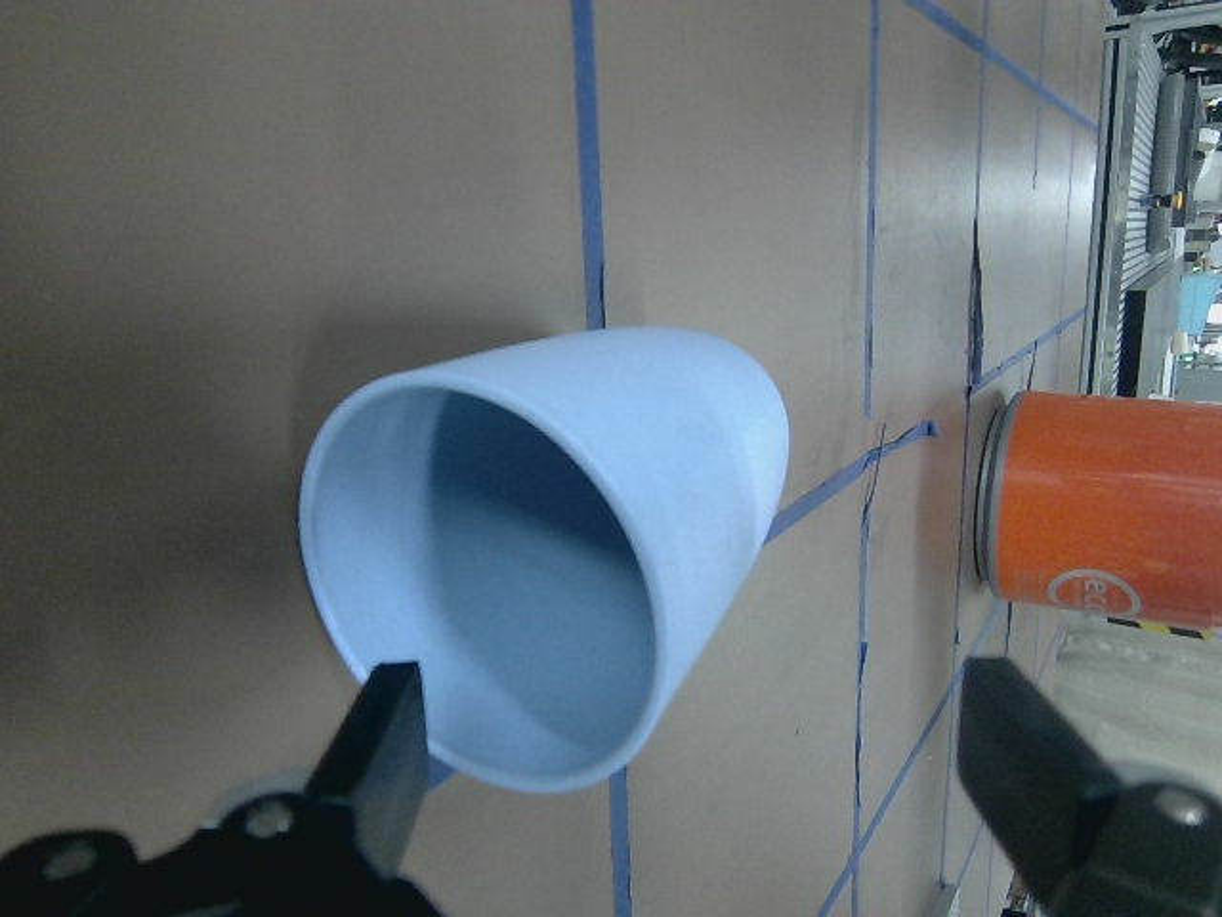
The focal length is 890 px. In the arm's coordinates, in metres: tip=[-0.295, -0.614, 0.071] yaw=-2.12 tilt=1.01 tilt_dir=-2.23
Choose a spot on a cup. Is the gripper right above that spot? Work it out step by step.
Cup: at (510, 577)
Going straight down, the gripper lands at: (424, 588)
Gap right in the image ≈ 0.023 m
Gap up in the image ≈ -0.006 m
Image right, in the arm's axes = (cos(yaw), sin(yaw)) = (cos(-2.12), sin(-2.12)) = (-0.522, -0.853)
Image up, in the arm's axes = (-sin(yaw), cos(yaw)) = (0.853, -0.522)
Move = gap right × image right + gap up × image up = 0.023 × (-0.522, -0.853) + (-0.006) × (0.853, -0.522) = (-0.017, -0.016) m
New position = tip + move = (-0.295, -0.614) + (-0.017, -0.016) = (-0.312, -0.630) m
Distance to move = √((-0.017)² + (-0.016)²) = 0.023 m
Lined up (within 0.02 m)? 0.023 ≥ 0.02, so no
